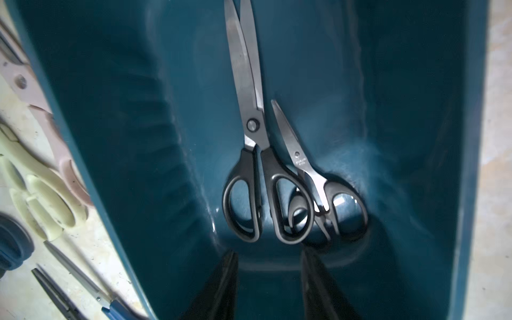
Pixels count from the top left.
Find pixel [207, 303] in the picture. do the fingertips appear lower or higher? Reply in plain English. The fingertips are higher in the picture.
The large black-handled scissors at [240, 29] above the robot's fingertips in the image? Yes.
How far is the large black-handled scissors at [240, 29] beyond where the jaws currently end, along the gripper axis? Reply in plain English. Something like 0.076 meters.
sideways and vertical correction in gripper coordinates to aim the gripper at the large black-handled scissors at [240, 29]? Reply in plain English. Shift 0.013 meters left and 0.105 meters up.
